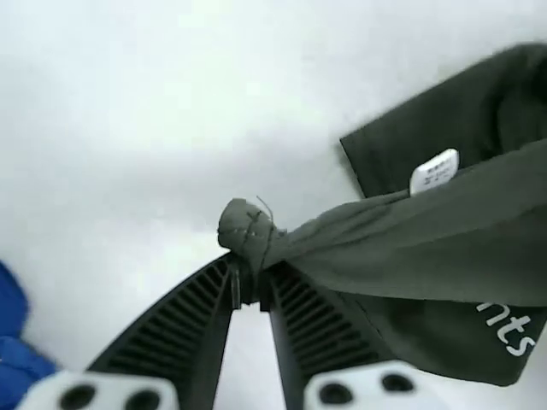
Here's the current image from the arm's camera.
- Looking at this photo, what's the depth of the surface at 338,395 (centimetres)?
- About 7.5 centimetres
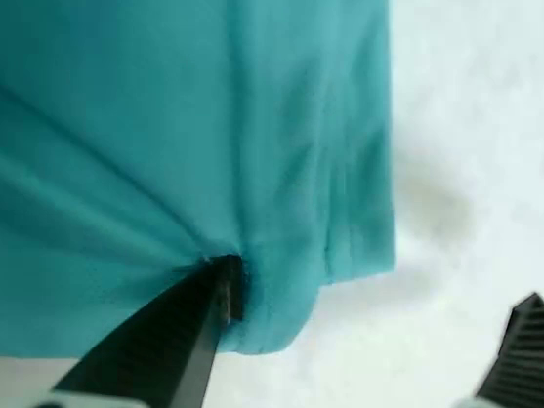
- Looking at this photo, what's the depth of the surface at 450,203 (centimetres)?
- About 12.2 centimetres
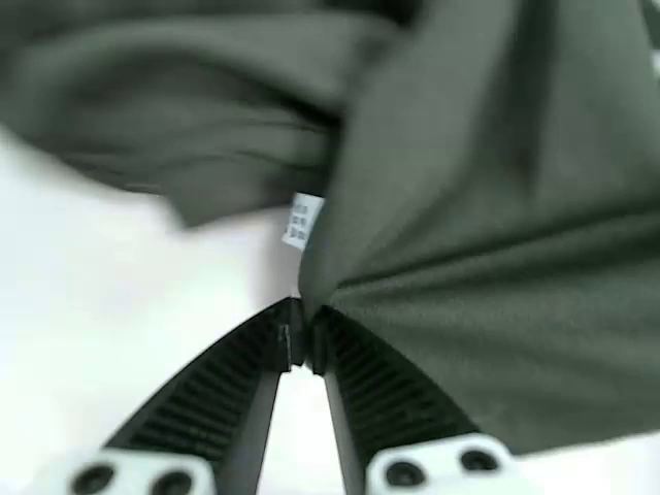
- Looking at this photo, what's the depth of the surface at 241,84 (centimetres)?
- About 13.2 centimetres
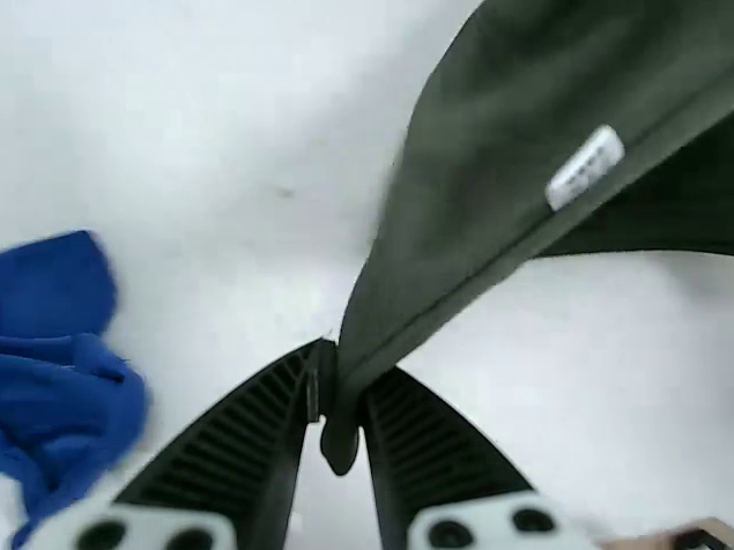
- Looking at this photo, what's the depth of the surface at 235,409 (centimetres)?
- About 10.2 centimetres
